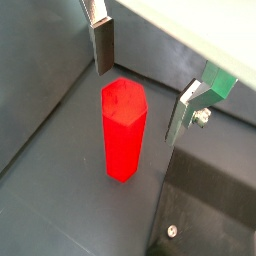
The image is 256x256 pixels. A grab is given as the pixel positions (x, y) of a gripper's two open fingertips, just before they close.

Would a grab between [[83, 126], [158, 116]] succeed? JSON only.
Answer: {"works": true}

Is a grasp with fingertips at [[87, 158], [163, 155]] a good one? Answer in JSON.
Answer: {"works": false, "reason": "slips"}

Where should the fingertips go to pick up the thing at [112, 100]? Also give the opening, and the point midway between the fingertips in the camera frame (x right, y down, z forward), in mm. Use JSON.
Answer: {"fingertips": [[92, 121], [152, 126]], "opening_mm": 70, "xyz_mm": [-2, -4, 184]}

